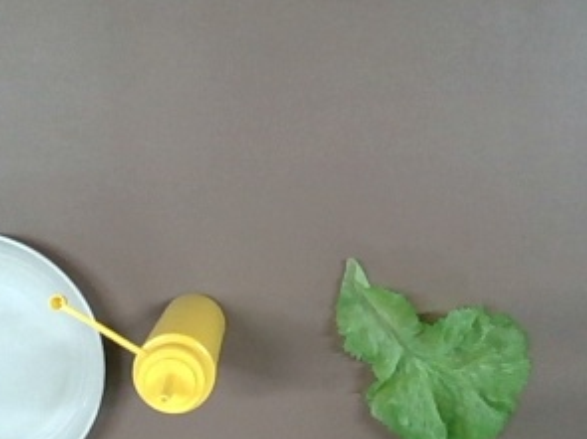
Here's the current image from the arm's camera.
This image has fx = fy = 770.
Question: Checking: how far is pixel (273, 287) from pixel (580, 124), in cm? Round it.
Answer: 25

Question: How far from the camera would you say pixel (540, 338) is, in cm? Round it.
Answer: 58

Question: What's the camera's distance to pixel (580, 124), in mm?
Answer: 573

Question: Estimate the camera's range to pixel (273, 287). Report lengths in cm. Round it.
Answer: 57

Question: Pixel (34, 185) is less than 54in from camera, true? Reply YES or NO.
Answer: YES

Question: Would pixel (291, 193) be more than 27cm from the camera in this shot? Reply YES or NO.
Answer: YES

